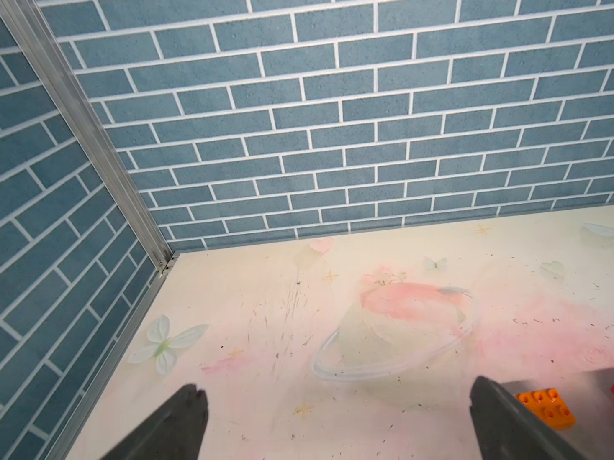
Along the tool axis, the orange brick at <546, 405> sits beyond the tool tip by 0.126 meters.
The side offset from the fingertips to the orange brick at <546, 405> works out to 0.225 meters right.
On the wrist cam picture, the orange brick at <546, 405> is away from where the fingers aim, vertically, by 0.208 meters down.
